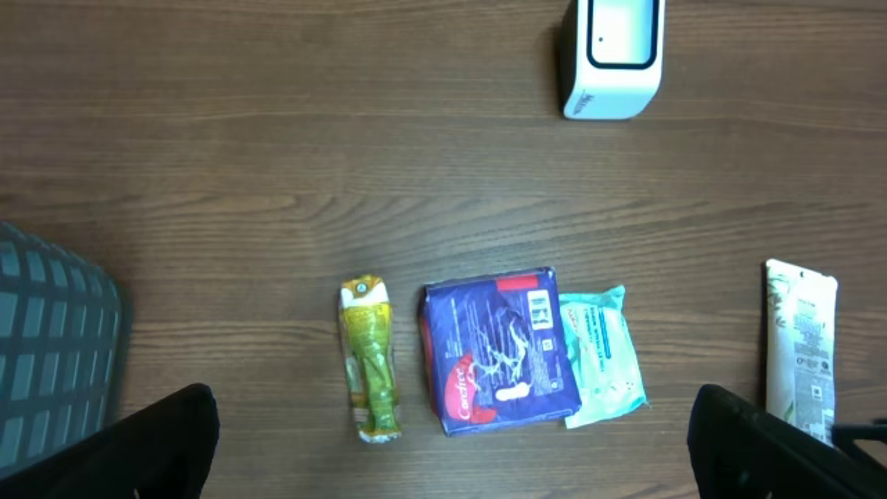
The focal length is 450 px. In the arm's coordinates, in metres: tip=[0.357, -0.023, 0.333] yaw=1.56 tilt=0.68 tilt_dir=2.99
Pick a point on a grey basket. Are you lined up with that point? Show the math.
Grey basket: pixel (63, 304)
Where the gripper would land, going straight down: (401, 363)
Error right in the picture ≈ -0.237 m
Error up in the picture ≈ 0.038 m
Picture right, in the arm's axes = (cos(yaw), sin(yaw)) = (cos(1.56), sin(1.56)) = (0.011, 1.000)
Picture up, in the arm's axes = (-sin(yaw), cos(yaw)) = (-1.000, 0.011)
Move = error right × picture right + error up × picture up = -0.237 × (0.011, 1.000) + 0.038 × (-1.000, 0.011) = (-0.041, -0.237) m
New position = tip + move = (0.357, -0.023) + (-0.041, -0.237) = (0.316, -0.260) m
Length of the move = √((-0.041)² + (-0.237)²) = 0.241 m
Lined up (within 0.02 m)? 0.241 ≥ 0.02, so no
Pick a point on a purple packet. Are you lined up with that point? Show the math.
Purple packet: pixel (496, 365)
Where the gripper would land, going straight down: (401, 363)
Error right in the picture ≈ 0.078 m
Error up in the picture ≈ 0.001 m
Picture right, in the arm's axes = (cos(yaw), sin(yaw)) = (cos(1.56), sin(1.56)) = (0.011, 1.000)
Picture up, in the arm's axes = (-sin(yaw), cos(yaw)) = (-1.000, 0.011)
Move = error right × picture right + error up × picture up = 0.078 × (0.011, 1.000) + 0.001 × (-1.000, 0.011) = (0.000, 0.078) m
New position = tip + move = (0.357, -0.023) + (0.000, 0.078) = (0.357, 0.055) m
Length of the move = √(0.000² + 0.078²) = 0.078 m
Lined up (within 0.02 m)? 0.078 ≥ 0.02, so no
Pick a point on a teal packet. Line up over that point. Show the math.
Teal packet: pixel (602, 355)
Where the gripper would land, going straight down: (401, 363)
Error right in the picture ≈ 0.183 m
Error up in the picture ≈ 0.010 m
Picture right, in the arm's axes = (cos(yaw), sin(yaw)) = (cos(1.56), sin(1.56)) = (0.011, 1.000)
Picture up, in the arm's axes = (-sin(yaw), cos(yaw)) = (-1.000, 0.011)
Move = error right × picture right + error up × picture up = 0.183 × (0.011, 1.000) + 0.010 × (-1.000, 0.011) = (-0.008, 0.183) m
New position = tip + move = (0.357, -0.023) + (-0.008, 0.183) = (0.349, 0.160) m
Length of the move = √((-0.008)² + 0.183²) = 0.183 m
Lined up before the move (within 0.02 m)? 0.183 ≥ 0.02, so no
